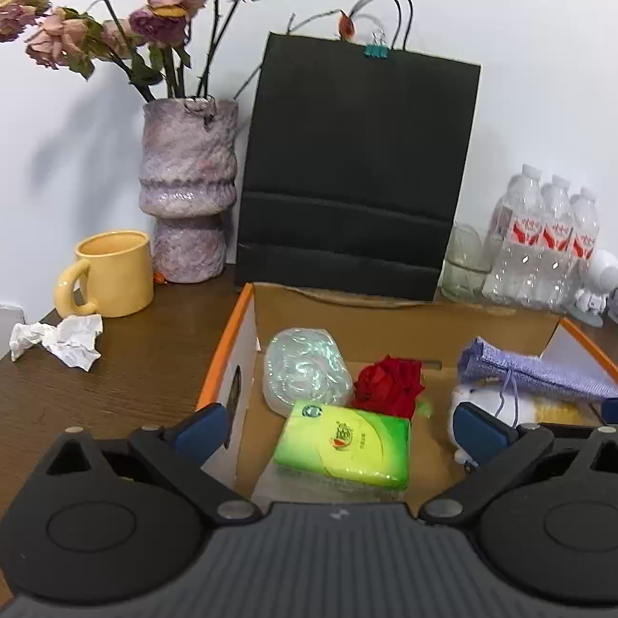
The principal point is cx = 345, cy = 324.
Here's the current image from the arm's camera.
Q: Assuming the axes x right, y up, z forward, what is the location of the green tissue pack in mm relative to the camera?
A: [-5, -60, 169]
